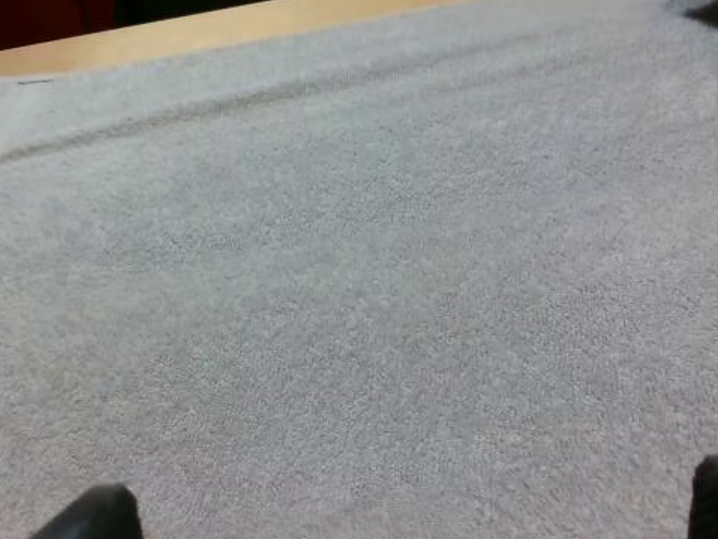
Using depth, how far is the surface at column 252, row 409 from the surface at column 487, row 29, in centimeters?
31.9 centimeters
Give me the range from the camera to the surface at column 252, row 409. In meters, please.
0.396 meters
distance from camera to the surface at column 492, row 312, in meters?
0.418 meters
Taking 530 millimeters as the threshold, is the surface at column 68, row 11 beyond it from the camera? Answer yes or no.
yes
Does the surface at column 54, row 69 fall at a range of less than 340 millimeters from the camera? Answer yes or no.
no
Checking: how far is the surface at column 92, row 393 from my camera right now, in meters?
0.415 meters
